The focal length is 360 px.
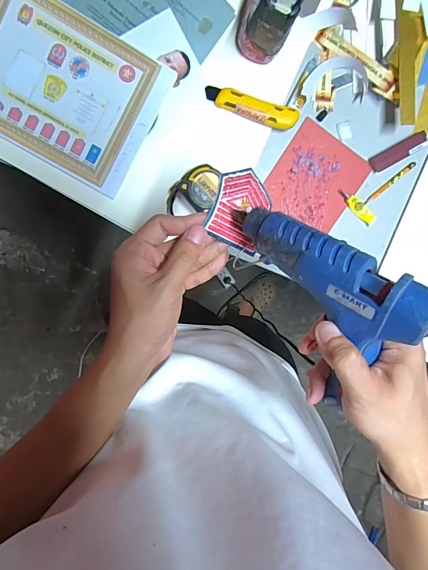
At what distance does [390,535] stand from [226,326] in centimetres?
29.3

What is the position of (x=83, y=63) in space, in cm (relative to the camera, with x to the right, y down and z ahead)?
(-19.3, -32.8, 53.1)

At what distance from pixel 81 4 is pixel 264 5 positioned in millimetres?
270

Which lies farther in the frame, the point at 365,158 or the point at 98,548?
the point at 365,158

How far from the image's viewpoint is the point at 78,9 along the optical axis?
20.47 inches

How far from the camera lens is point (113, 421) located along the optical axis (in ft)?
1.009

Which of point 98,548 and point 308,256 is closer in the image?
point 98,548

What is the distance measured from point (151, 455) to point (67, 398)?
8.1cm

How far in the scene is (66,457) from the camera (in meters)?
0.283

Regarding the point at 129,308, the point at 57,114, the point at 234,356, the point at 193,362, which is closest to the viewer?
the point at 129,308

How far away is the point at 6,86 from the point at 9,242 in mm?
831

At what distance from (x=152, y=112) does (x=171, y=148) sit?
0.059 metres

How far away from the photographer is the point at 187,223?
0.296m

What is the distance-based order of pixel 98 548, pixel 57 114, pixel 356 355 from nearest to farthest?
pixel 98 548
pixel 356 355
pixel 57 114

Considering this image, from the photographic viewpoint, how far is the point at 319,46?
0.564 meters

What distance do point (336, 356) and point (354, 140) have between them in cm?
47.4

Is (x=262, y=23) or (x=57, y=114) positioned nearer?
(x=262, y=23)

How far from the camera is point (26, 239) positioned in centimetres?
124.2

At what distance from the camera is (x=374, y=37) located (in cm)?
56.2

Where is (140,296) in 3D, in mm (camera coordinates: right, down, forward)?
(-56, 9, 275)

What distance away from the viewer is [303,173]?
0.589 metres

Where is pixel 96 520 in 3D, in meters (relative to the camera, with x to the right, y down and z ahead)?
(-0.071, 0.144, 0.219)

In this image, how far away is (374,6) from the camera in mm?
548
